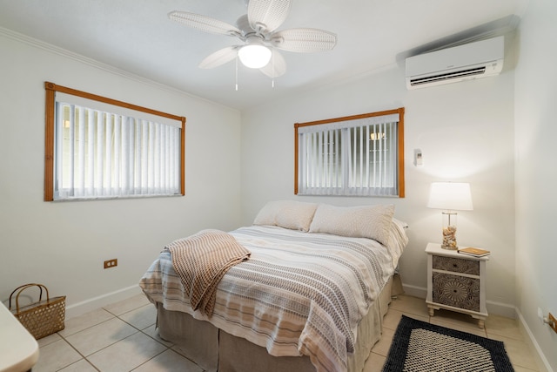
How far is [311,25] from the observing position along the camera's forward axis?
205 cm

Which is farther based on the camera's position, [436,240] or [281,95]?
[281,95]

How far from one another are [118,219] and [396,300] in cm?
313

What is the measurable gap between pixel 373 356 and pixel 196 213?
2.72 m

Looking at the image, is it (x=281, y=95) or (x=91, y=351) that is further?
(x=281, y=95)

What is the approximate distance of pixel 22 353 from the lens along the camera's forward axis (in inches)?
21.9

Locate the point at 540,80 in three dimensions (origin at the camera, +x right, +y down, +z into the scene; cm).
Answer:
(179, -72, 170)

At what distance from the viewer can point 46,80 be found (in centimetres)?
225

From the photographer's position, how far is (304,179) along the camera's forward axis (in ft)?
11.8

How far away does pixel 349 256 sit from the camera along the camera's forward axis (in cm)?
178

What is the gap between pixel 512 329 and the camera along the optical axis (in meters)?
2.08

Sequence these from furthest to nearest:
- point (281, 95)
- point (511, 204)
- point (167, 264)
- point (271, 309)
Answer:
point (281, 95) → point (511, 204) → point (167, 264) → point (271, 309)

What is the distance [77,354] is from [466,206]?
3.29 m

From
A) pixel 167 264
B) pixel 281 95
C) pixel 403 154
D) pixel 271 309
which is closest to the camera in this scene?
pixel 271 309

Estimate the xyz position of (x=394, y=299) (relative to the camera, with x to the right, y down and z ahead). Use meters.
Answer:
(1.24, 1.21, 2.67)

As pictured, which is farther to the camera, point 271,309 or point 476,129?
point 476,129

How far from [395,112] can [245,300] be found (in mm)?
2548

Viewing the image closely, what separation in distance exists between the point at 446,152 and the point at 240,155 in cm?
294

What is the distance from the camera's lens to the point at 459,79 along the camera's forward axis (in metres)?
2.41

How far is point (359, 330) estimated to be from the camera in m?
1.57

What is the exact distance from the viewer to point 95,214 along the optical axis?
2557mm

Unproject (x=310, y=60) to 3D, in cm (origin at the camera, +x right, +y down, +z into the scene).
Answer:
(33, -132, 263)

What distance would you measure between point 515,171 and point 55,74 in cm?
429
